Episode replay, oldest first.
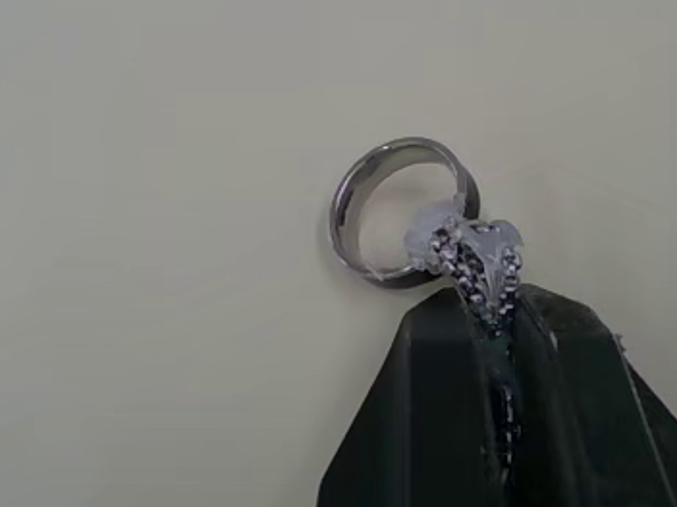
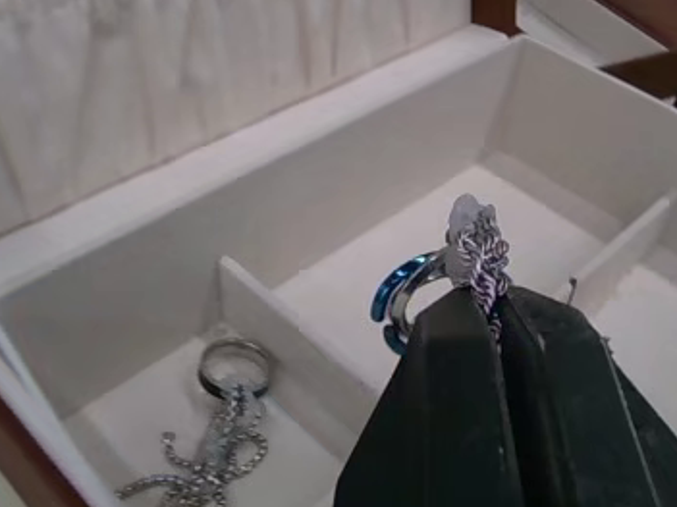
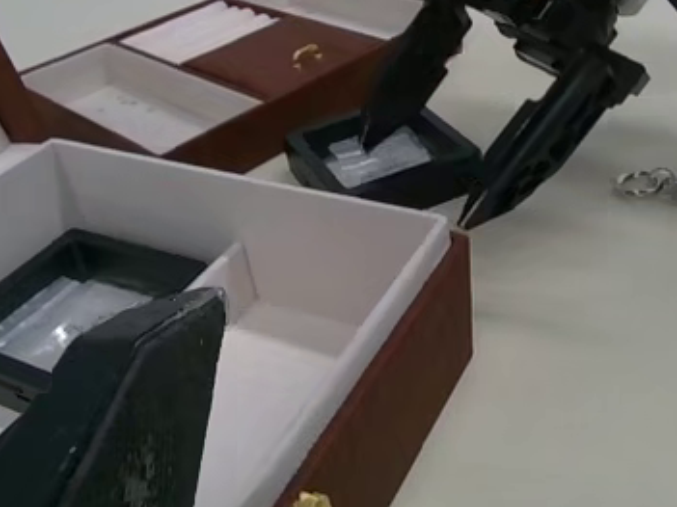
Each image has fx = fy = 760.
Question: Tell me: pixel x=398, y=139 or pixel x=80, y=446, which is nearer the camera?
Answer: pixel x=80, y=446

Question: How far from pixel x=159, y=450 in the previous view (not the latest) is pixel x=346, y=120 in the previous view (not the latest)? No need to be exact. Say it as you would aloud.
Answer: one hundred fourteen millimetres

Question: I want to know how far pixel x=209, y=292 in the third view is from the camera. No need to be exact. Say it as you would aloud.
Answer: one hundred millimetres

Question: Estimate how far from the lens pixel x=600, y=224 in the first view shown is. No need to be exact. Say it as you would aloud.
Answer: one hundred fourteen millimetres

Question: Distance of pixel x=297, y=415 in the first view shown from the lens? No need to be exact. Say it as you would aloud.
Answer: one hundred two millimetres

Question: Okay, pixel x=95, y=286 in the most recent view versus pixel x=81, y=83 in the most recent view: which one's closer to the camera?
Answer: pixel x=95, y=286 in the most recent view

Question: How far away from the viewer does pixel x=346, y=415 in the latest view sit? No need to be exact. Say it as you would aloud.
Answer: one hundred eighty-three millimetres

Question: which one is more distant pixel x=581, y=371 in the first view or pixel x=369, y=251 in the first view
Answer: pixel x=369, y=251 in the first view

